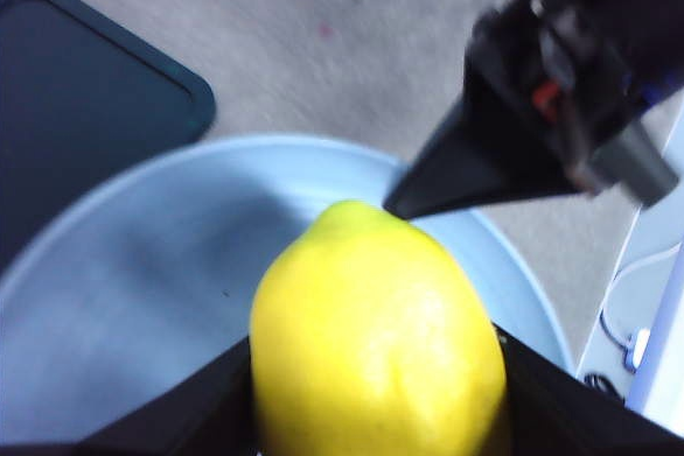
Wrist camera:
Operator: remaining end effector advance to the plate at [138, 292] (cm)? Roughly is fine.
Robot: I'd say 9 cm.
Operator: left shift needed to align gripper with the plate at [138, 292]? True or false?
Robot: true
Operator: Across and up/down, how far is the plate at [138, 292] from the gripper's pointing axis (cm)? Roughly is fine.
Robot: Move 10 cm left and 3 cm down.
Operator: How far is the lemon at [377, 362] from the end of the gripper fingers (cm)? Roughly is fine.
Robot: That's about 4 cm.
